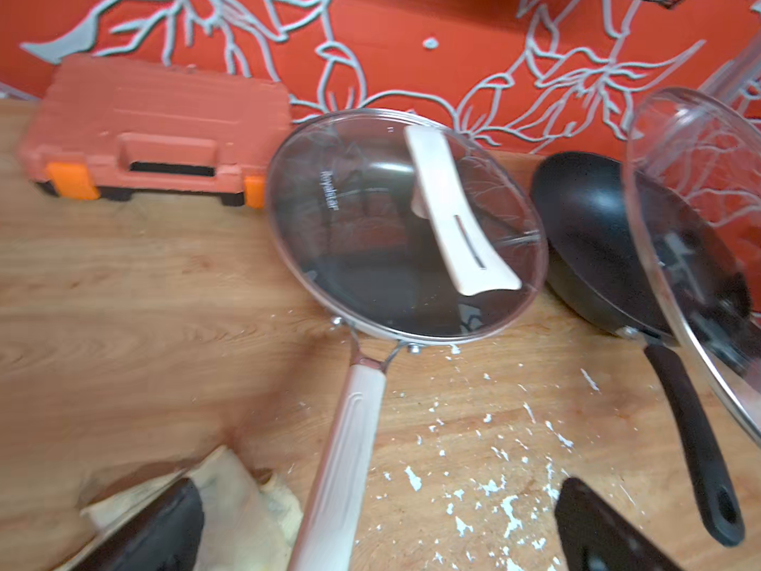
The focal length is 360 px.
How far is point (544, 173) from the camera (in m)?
0.528
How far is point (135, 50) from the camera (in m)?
0.449
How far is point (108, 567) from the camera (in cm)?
6.6
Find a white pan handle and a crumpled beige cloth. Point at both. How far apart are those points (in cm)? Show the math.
White pan handle: pixel (347, 442), depth ≈ 22.8 cm
Crumpled beige cloth: pixel (240, 514), depth ≈ 26.8 cm
Offset across the image ≈ 10.6 cm
Depth offset = 26.8 − 22.8 = 4.0 cm
Straight-line distance = √(offset across the image² + depth offset²) = √(10.6² + 4.0²) = 11.3 cm
